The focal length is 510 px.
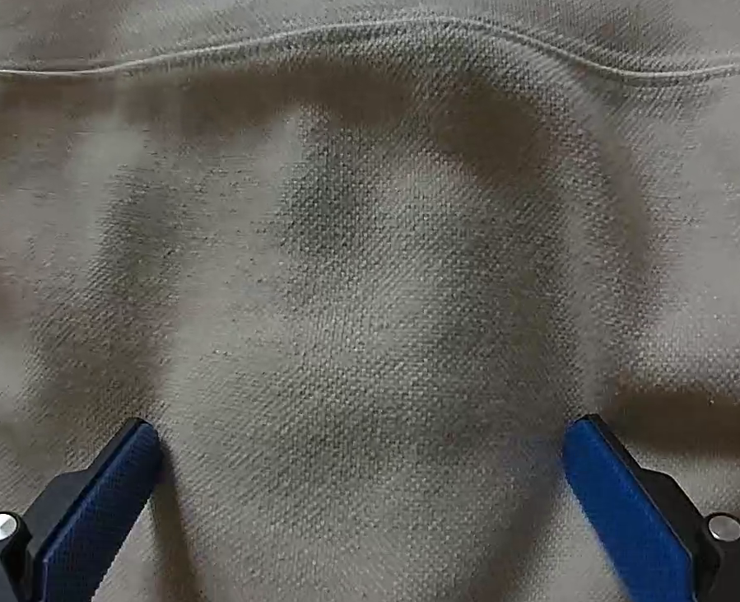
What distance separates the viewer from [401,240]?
0.111 metres

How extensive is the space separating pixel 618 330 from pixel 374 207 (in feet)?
0.208

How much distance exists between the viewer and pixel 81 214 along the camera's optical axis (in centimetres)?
11.9

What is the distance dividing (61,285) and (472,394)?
10.7 centimetres

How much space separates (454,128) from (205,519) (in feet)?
0.359

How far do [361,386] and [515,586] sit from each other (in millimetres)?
63

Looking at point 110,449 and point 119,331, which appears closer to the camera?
point 110,449

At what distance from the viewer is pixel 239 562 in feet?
0.354

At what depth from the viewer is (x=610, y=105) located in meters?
0.112

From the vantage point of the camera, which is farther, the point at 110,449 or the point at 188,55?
the point at 188,55

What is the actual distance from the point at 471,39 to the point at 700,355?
91mm

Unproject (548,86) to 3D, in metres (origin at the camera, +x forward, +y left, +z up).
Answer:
(0.108, -0.043, 0.050)

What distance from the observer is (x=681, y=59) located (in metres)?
0.108

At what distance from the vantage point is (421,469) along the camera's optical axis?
108 millimetres

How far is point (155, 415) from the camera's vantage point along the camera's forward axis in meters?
0.114

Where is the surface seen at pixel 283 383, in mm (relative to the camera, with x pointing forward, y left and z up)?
(109, 19, -18)

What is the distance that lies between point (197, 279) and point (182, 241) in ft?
0.034

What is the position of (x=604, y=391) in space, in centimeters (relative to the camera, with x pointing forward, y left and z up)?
(10.8, -5.4, -2.1)

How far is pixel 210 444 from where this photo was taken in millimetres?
111

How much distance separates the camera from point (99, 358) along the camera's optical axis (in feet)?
0.382
